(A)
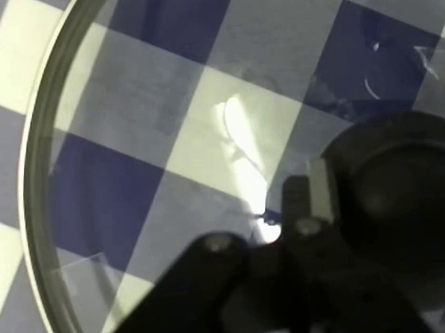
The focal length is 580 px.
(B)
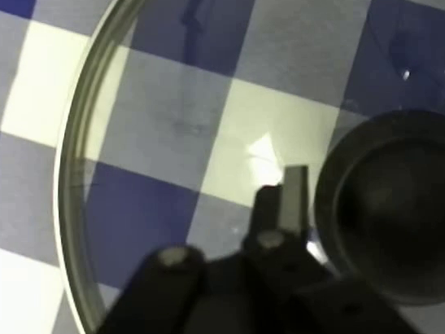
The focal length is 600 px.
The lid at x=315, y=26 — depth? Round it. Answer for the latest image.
Approx. 21 centimeters
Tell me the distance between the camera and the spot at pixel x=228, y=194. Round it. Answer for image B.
Approx. 22 centimeters
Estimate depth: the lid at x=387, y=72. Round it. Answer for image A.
Approx. 21 centimeters
